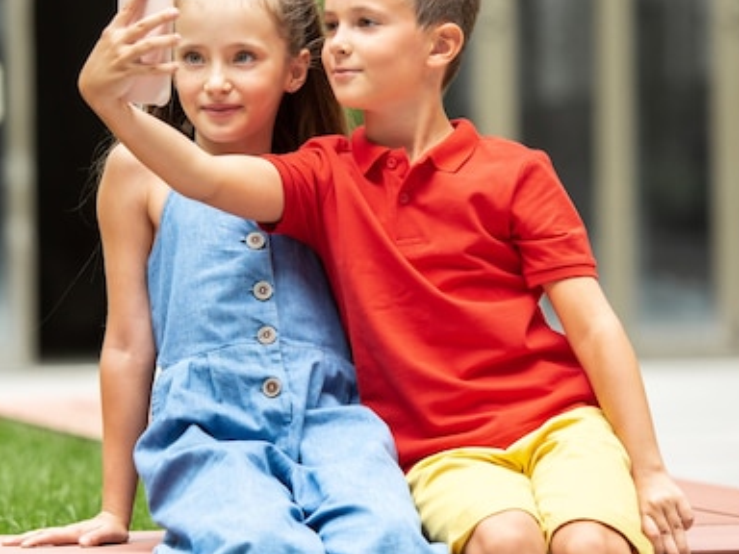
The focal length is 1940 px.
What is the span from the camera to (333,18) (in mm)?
3291

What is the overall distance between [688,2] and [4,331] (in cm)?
488

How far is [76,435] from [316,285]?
3703mm

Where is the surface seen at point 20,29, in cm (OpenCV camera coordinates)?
(-216, -153, 1195)

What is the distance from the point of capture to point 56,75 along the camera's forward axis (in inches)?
544

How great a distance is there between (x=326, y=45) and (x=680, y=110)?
9647 mm

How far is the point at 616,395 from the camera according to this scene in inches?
123

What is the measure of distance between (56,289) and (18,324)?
1893 mm

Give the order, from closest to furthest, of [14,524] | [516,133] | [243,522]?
[243,522]
[14,524]
[516,133]

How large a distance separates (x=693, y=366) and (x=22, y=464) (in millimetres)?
7080

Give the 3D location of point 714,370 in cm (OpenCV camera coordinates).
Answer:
(211, 57, 1193)

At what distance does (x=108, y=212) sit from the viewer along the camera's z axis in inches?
131

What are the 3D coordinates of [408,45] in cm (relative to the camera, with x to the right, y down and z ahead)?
(7, -39, 327)

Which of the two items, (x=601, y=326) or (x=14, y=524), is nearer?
(x=601, y=326)

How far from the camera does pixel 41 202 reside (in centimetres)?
1423

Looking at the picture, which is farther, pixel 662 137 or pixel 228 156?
pixel 662 137

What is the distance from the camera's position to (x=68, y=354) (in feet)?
42.8

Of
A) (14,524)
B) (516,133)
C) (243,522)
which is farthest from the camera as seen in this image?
(516,133)

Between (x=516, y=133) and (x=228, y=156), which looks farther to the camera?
(x=516, y=133)

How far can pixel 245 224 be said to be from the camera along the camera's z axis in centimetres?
327

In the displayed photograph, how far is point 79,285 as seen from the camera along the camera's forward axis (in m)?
14.3

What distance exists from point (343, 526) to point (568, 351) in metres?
0.58

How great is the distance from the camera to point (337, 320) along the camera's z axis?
10.9ft
